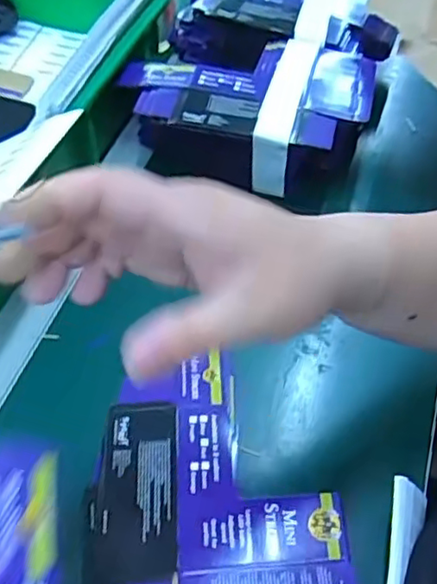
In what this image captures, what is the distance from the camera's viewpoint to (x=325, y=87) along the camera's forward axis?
1.829 feet

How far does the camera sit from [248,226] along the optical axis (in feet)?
0.815

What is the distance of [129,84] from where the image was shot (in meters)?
0.570

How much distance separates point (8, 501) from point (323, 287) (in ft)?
0.534

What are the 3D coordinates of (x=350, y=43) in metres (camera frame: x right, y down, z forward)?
(0.131, -0.240, 0.620)

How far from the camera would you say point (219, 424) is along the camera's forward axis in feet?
1.224

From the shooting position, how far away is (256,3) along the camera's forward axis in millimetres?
639

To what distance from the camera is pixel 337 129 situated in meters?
0.531

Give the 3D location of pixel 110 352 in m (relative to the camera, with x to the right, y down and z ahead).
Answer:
(-0.077, 0.046, 0.446)

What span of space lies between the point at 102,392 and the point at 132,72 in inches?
11.65

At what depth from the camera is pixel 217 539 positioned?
32.7 centimetres

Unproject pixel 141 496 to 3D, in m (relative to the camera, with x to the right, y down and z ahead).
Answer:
(-0.044, 0.119, 0.346)

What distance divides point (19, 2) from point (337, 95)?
39.2cm

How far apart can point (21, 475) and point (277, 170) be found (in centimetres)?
35.4

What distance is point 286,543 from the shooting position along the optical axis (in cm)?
32.3

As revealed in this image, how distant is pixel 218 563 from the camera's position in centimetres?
31.8

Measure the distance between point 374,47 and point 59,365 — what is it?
44.9 cm

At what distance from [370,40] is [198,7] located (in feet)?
0.583
